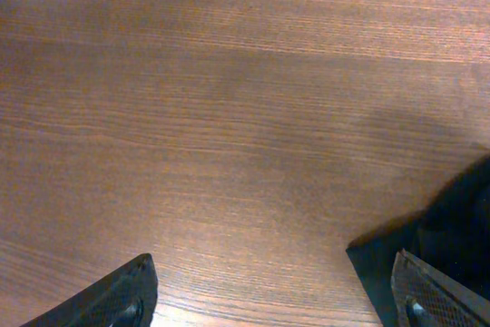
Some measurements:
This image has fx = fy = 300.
Q1. Give the depth of the black fabric at (x=488, y=232) relative to the camera. [inches] Reply in plain English.
A1. Roughly 10.5 inches.

Q2. Left of the end effector or right of it, where's the black fabric at (x=488, y=232)? Reply in plain English.
A2. Hmm, right.

